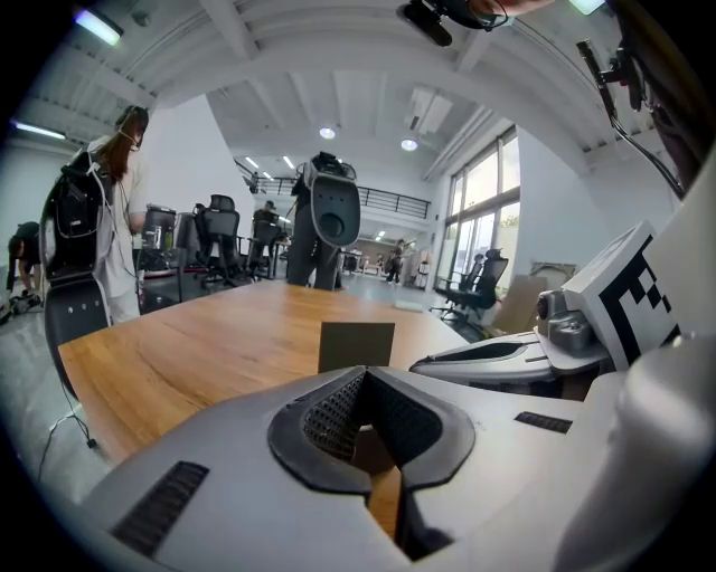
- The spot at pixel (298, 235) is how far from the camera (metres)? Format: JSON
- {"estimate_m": 1.09}
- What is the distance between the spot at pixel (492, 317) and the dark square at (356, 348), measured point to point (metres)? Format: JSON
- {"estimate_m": 2.81}
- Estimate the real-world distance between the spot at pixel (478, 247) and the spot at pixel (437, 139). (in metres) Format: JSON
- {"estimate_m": 3.80}
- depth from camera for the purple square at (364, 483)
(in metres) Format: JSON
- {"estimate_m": null}
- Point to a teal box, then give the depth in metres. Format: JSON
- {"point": null, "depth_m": null}
